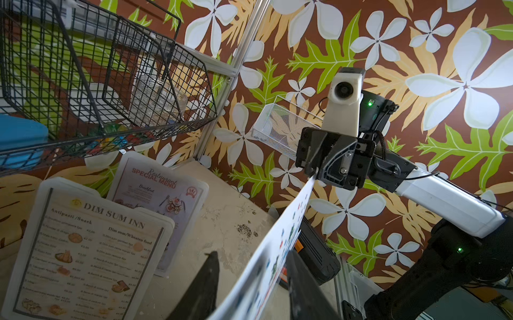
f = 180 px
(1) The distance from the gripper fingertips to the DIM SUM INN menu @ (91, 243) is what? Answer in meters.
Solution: Measured from the fingertips, the DIM SUM INN menu @ (91, 243) is 0.282 m away.
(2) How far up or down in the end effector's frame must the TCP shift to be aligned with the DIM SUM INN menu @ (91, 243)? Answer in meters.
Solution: The up/down move of the end effector in its own frame that lines it up with the DIM SUM INN menu @ (91, 243) is 0.124 m down.
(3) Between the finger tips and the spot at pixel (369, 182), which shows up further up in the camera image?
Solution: The spot at pixel (369, 182) is further up in the camera image.
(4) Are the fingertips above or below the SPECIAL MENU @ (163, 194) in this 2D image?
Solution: The fingertips appear below the SPECIAL MENU @ (163, 194) in the 2D image.
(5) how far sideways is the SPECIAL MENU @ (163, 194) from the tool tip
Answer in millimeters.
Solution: To line the gripper up with the SPECIAL MENU @ (163, 194), it needs to move 181 mm to the left.
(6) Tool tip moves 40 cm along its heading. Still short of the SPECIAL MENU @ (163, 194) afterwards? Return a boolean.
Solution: false
